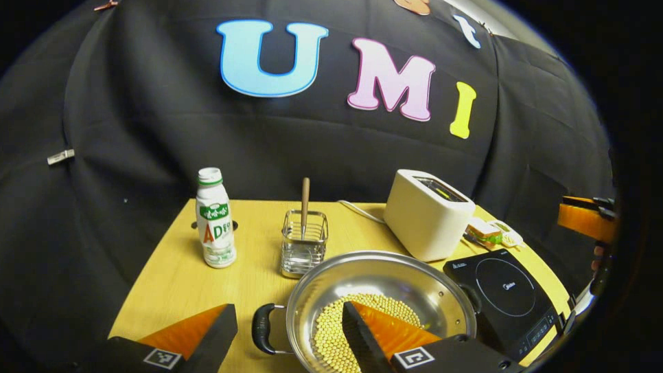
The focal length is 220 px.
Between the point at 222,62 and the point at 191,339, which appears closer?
the point at 191,339

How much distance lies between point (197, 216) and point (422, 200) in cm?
44.6

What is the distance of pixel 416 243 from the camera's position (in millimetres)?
469

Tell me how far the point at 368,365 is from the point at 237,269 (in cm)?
33.5

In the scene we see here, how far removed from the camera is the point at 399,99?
71.7 cm

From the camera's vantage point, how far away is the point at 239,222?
1.620ft

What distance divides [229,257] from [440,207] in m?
0.417

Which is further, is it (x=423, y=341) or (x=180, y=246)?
(x=180, y=246)

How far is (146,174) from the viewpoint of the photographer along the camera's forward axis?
19.50 inches

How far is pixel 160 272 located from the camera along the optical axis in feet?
0.887

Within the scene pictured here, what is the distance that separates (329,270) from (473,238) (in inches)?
19.36

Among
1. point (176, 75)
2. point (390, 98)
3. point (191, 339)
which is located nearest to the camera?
point (191, 339)

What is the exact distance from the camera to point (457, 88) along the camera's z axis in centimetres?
76.7

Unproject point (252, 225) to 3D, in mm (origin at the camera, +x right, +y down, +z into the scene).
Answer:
(-183, 103, 490)

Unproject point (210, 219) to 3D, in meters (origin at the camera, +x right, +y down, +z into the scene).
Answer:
(-0.177, 0.053, 0.289)

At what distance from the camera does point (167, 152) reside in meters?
0.513

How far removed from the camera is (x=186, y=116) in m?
0.506
